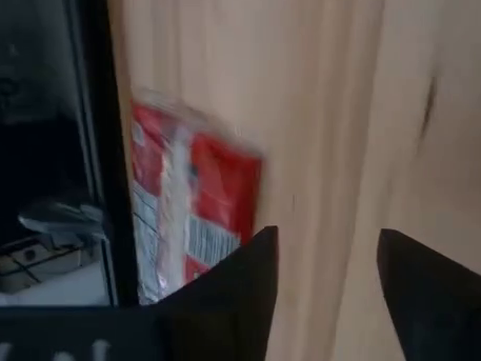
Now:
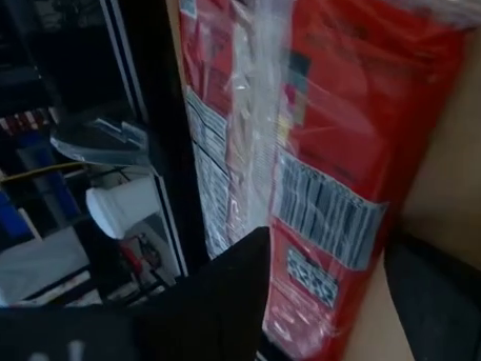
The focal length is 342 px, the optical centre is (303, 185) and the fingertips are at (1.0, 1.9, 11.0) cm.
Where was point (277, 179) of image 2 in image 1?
[186, 230]
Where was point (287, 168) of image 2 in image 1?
[191, 223]
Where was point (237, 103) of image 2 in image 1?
[164, 190]
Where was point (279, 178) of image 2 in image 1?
[187, 229]
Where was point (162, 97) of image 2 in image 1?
[114, 188]
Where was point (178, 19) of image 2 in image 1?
[130, 143]
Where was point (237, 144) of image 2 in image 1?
[164, 213]
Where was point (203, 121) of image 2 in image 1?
[144, 201]
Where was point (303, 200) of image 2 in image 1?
[200, 239]
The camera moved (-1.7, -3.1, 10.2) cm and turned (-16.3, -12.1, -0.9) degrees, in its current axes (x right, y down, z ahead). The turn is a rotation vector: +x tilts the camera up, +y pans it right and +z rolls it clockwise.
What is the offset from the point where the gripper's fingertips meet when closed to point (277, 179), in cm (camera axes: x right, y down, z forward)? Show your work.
Same point in image 1: (186, 230)
Lens distortion: small
Without the rotation = (186, 230) rotated by (16.3, 12.1, 0.9) degrees = (263, 131)
Shift in y = 131 − 179 = -48 px
Pixels from centre = 131 − 185 = -54 px
Depth = (focal length × move down − pixels from centre × move ahead) / shift = (342 × (-3.1) − (-54) × 10.2) / (-48) = (-1060.2 − (-550.8)) / (-48) = -509.4 / (-48) = 10.6 cm
Right of the camera = (x − centre x) × depth / focal length = (277 − 303) × 10.6 / 342 = -0.8 cm
Down from the camera = (y − centre y) × depth / focal length = (179 − 185) × 10.6 / 342 = -0.2 cm
From the fingertips = (right, down, depth) − fingertips = (-0.8, -0.2, 10.6) − (1.0, 1.9, 11.0) = (-1.8, -2.1, -0.4) cm
Between the fingers? no
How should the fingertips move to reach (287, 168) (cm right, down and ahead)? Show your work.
Same point in image 1: (191, 223)
Lens distortion: small
Without the rotation = (191, 223) rotated by (16.3, 12.1, 0.9) degrees = (267, 124)
Shift in y = 124 − 168 = -44 px
Pixels from centre = 124 − 185 = -61 px
Depth = (focal length × move down − pixels from centre × move ahead) / shift = (342 × (-3.1) − (-61) × 10.2) / (-44) = (-1060.2 − (-622.2)) / (-44) = -438 / (-44) = 10.0 cm
Right of the camera = (x − centre x) × depth / focal length = (287 − 303) × 10.0 / 342 = -0.5 cm
Down from the camera = (y − centre y) × depth / focal length = (168 − 185) × 10.0 / 342 = -0.5 cm
From the fingertips = (right, down, depth) − fingertips = (-0.5, -0.5, 10.0) − (1.0, 1.9, 11.0) = (-1.5, -2.4, -1.0) cm
Between the fingers? no
